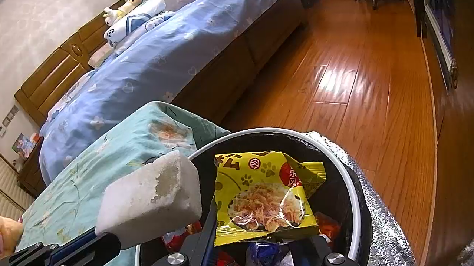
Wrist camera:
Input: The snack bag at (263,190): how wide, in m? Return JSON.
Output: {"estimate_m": 0.038}
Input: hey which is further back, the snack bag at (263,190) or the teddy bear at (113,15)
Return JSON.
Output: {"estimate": "teddy bear"}
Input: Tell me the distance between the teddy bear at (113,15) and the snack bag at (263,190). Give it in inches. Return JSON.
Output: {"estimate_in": 78.2}
